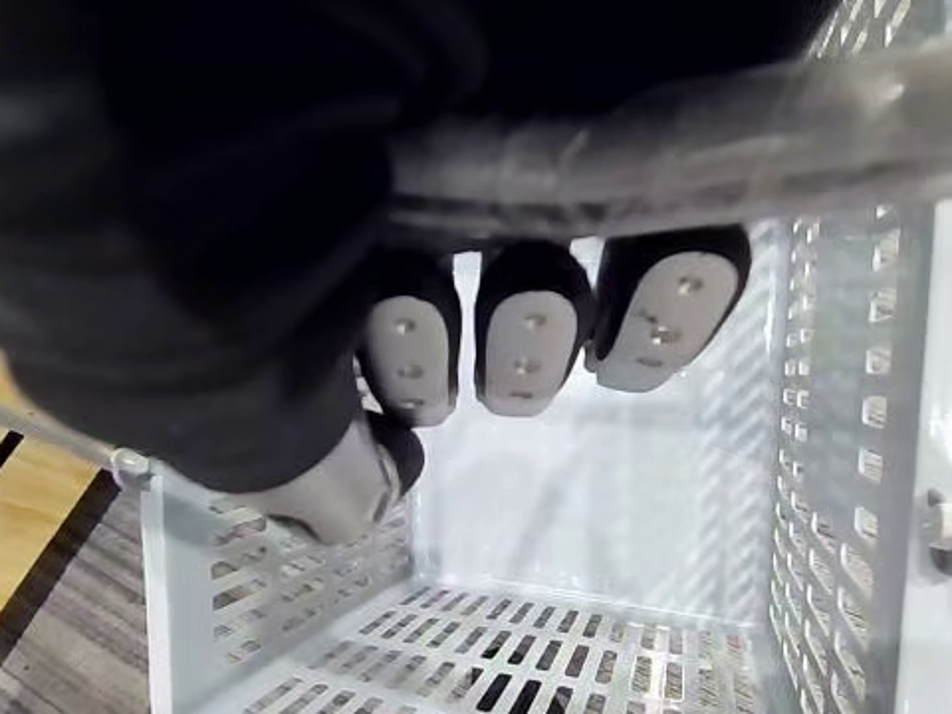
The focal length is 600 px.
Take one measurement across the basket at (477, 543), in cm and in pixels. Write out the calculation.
Actual size ≈ 25.3 cm
Opposite edges: (145, 543), (927, 543)
Size in pixels = 927 − 145 = 782 px
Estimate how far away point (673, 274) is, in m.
0.08
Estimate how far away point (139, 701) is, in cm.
69.4
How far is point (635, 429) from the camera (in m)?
0.38
